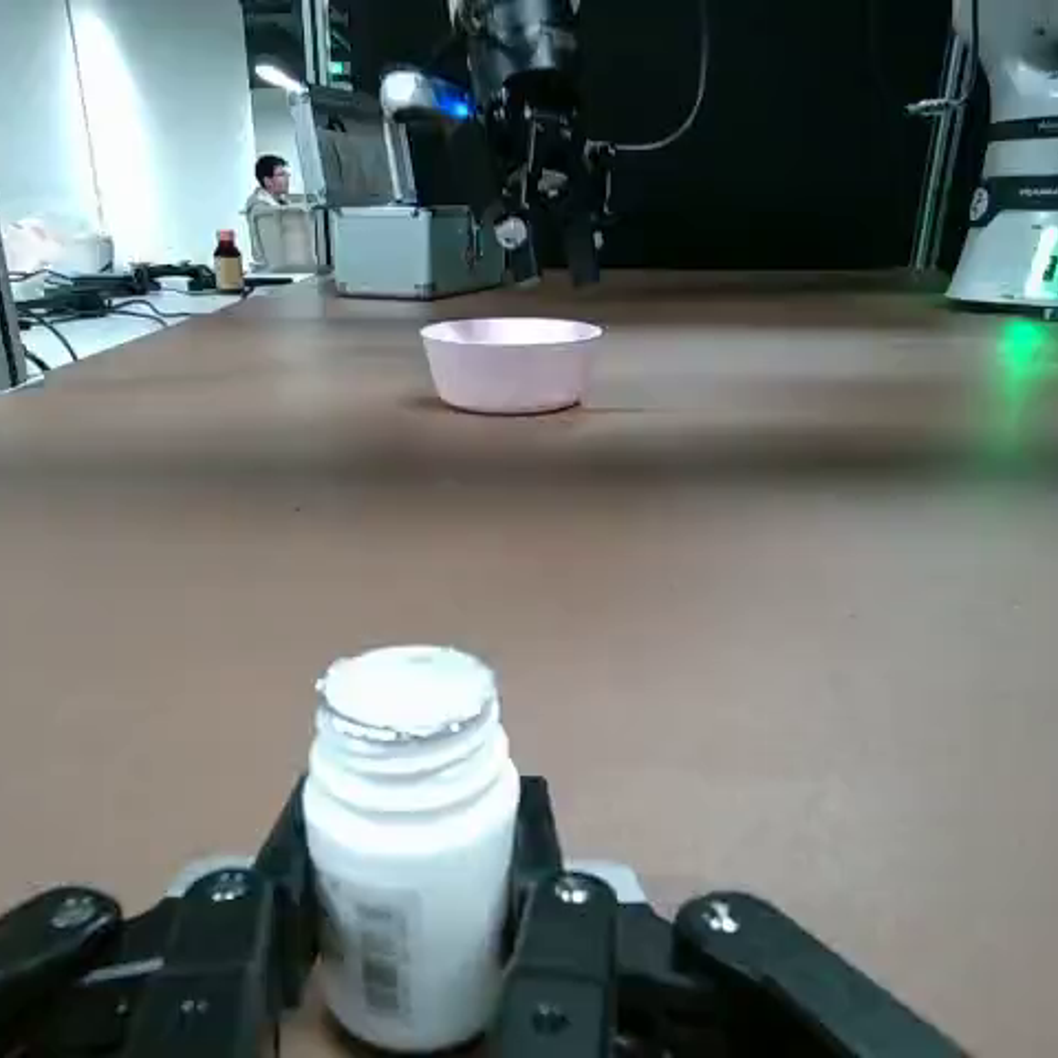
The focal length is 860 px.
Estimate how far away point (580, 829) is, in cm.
18.7
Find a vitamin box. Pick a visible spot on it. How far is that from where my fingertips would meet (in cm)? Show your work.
Where the fingertips would meet: at (425, 818), depth ≈ 15.6 cm
Vitamin box: at (415, 891), depth ≈ 11.7 cm
Forward = object depth - fingertip depth = 11.7 - 15.6 = -3.9 cm
Right of the fingertips ≈ 0.1 cm
Down from the fingertips ≈ -0.3 cm
Distance = √(forward² + right² + down²) = √((-3.9)² + 0.1² + (-0.3)²) = 3.9 cm
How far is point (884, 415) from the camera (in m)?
0.53
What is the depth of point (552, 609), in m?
0.29
